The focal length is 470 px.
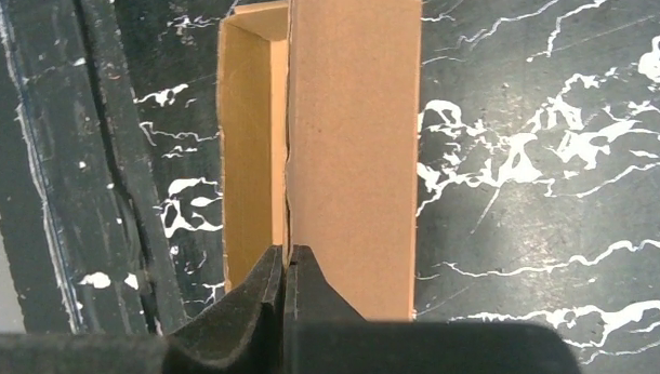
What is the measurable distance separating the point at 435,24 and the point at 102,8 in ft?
0.780

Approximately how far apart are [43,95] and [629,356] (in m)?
0.435

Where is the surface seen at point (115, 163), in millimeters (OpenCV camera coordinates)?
(-162, -17, 346)

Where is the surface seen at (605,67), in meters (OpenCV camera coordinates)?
(0.147, -0.064, 0.257)

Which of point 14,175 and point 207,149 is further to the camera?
point 14,175

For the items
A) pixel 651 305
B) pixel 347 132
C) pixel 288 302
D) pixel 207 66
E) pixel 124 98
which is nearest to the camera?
pixel 288 302

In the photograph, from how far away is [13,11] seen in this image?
357 millimetres

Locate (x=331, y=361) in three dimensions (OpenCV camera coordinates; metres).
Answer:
(0.000, 0.012, 0.032)

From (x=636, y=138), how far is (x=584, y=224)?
0.052 metres

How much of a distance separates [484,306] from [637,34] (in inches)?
6.68

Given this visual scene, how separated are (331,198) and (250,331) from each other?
9.0 centimetres

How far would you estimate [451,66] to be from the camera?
278 mm

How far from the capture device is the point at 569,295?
10.65 inches

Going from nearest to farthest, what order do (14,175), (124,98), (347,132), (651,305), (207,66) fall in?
(347,132)
(651,305)
(207,66)
(124,98)
(14,175)

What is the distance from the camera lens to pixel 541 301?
0.275 m

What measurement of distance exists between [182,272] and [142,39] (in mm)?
169

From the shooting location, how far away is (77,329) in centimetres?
36.4

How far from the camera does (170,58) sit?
0.325 m

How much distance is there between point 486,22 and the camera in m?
0.271

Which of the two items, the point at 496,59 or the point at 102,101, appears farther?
the point at 102,101

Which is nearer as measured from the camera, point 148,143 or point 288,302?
point 288,302

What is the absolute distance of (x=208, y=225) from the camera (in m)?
0.327

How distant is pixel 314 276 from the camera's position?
0.368 feet
